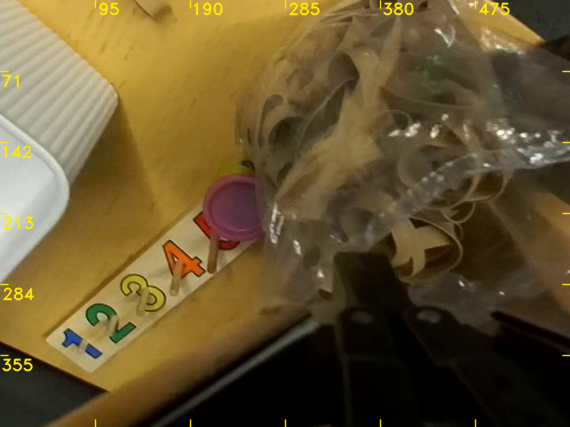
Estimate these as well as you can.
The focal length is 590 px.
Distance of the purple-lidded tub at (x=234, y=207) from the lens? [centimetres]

About 41.2 cm.

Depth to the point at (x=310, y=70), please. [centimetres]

About 30.3 cm.

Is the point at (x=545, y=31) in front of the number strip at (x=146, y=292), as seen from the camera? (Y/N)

N.

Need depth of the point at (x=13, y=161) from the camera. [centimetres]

About 45.1 cm.

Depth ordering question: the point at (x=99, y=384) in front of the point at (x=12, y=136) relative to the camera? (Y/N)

N.

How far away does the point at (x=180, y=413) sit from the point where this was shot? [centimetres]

About 9.6 cm.

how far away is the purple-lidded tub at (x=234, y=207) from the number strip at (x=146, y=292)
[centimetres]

About 13.5 cm.

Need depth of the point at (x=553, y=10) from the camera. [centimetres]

About 113.2 cm.

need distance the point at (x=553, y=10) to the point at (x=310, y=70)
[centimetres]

About 100.9 cm.

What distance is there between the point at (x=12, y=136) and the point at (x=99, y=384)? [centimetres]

About 33.3 cm.

